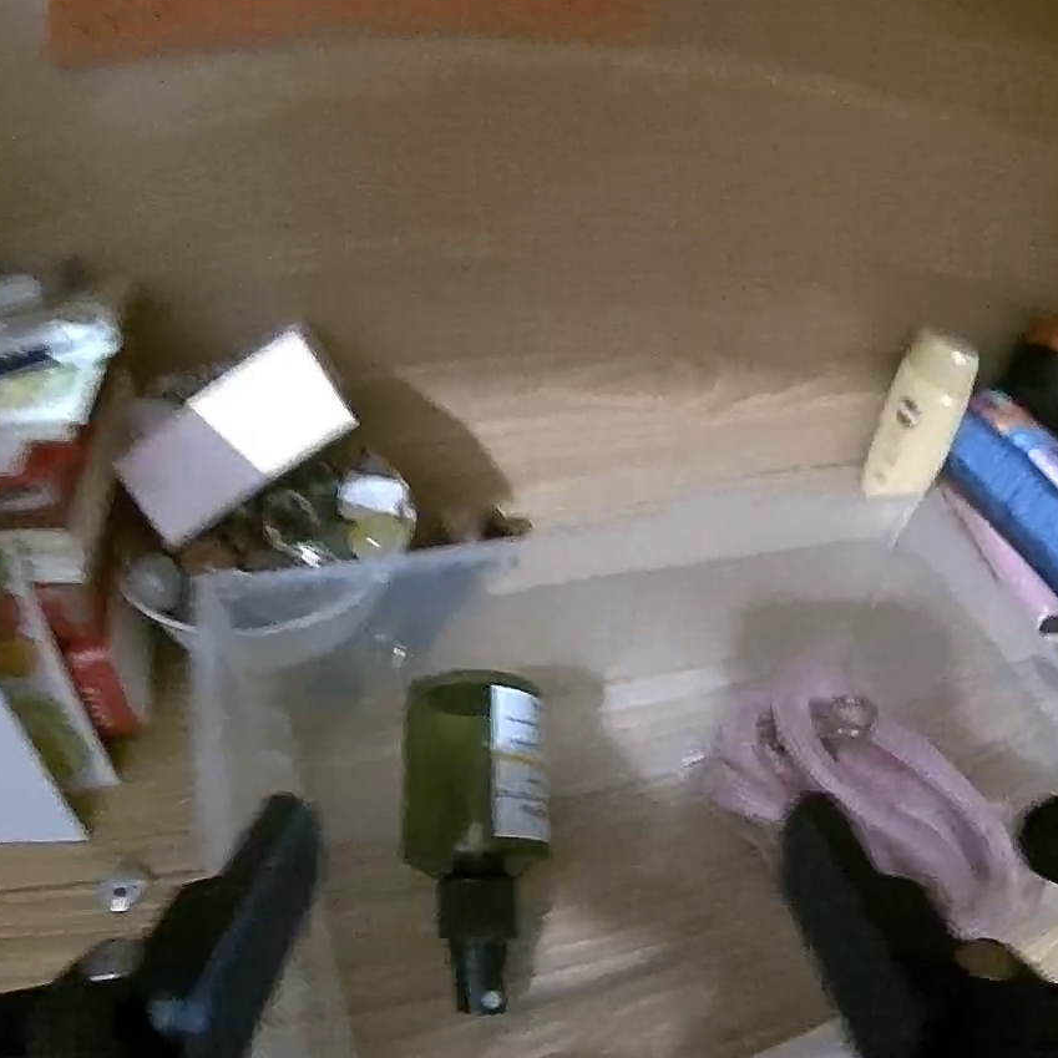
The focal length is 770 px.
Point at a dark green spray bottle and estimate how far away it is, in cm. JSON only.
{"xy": [477, 788], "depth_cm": 19.4}
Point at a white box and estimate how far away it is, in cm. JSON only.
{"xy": [241, 431], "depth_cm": 20.9}
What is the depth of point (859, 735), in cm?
24.4
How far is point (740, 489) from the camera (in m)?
0.39
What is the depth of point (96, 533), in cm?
19.5
